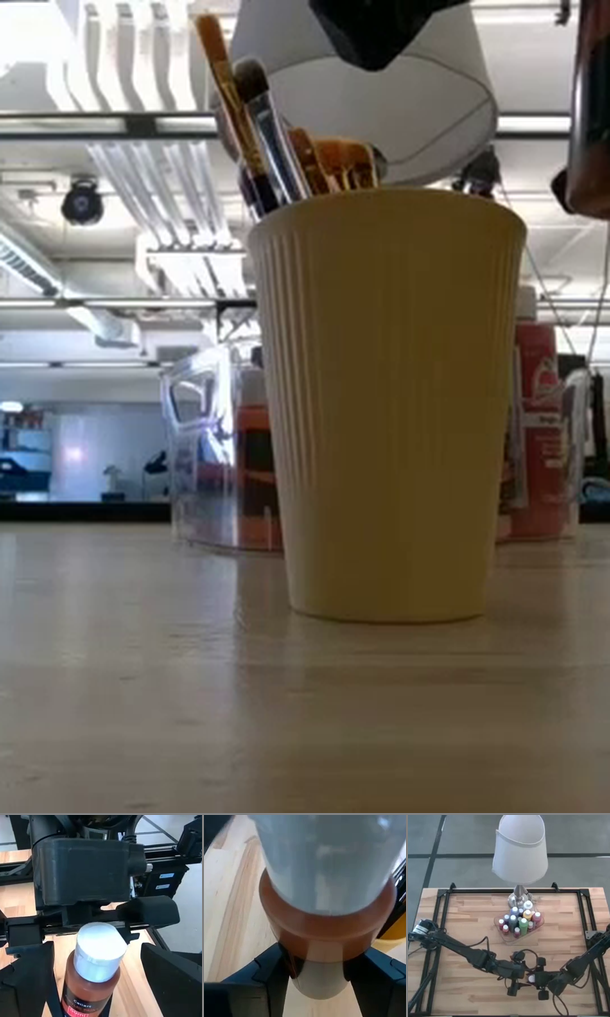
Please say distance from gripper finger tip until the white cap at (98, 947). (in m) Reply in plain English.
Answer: About 0.017 m from the white cap at (98, 947).
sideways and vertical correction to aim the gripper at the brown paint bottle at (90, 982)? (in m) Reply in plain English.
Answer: Move the gripper 0.005 m left and 0.014 m down.
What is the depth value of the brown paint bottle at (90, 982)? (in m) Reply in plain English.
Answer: Roughly 0.102 m from the viewpoint.
